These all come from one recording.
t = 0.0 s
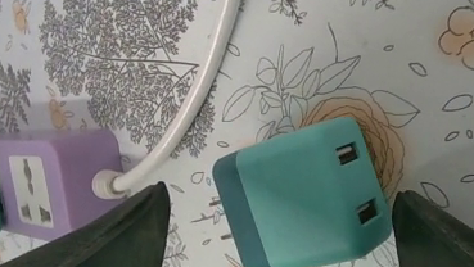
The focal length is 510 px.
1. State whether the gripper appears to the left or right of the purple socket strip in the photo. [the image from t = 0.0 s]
right
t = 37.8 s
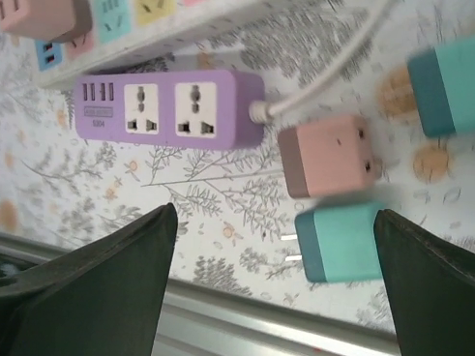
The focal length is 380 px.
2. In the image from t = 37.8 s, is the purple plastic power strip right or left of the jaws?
left
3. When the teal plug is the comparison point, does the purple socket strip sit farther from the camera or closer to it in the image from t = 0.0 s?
farther
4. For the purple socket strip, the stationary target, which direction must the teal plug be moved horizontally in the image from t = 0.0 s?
left
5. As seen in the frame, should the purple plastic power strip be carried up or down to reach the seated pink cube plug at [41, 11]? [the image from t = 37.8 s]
up
